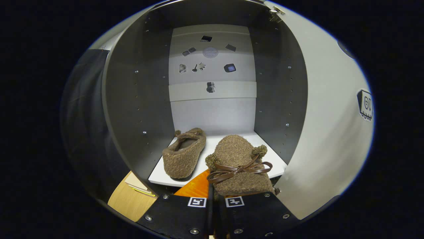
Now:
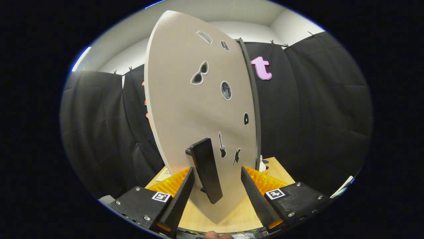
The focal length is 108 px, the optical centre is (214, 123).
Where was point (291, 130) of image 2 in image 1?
hidden
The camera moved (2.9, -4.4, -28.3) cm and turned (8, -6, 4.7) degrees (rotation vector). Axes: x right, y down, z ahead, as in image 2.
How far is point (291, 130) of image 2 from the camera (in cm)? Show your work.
In image 1: hidden, so can't triangulate
Depth ~ 84.9 cm
